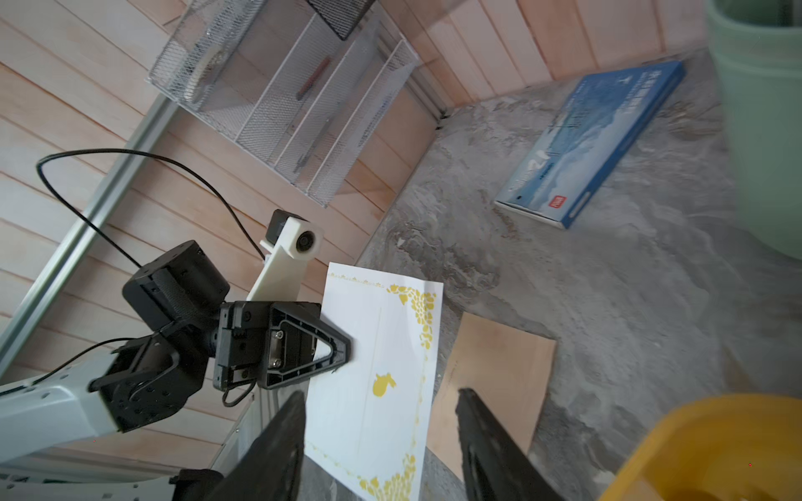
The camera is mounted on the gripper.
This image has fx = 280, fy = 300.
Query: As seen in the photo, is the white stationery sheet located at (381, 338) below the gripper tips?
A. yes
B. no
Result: B
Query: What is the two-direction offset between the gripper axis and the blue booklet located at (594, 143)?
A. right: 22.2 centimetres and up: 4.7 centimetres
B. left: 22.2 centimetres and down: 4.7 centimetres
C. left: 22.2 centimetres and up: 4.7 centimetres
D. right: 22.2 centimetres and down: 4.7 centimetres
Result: A
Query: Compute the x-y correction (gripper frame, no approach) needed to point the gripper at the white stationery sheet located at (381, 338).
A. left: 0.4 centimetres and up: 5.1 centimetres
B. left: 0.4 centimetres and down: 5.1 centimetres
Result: B
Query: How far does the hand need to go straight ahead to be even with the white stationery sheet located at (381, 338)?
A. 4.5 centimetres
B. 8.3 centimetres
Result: B
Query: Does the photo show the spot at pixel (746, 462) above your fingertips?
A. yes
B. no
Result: B
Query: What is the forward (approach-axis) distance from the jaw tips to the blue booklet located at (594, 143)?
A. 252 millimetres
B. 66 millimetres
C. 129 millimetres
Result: A
